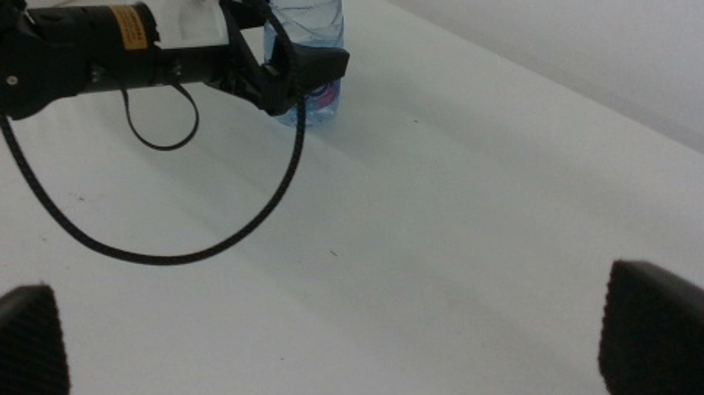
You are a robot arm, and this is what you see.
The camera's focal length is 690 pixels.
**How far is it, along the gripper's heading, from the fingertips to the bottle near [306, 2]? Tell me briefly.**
420 mm.

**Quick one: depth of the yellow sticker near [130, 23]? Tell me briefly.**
The depth is 423 mm.

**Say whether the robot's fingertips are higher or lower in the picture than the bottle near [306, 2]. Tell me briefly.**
In the picture, the robot's fingertips appear lower than the bottle near [306, 2].

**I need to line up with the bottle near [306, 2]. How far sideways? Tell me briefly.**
Roughly 9 mm left for the bottle near [306, 2].

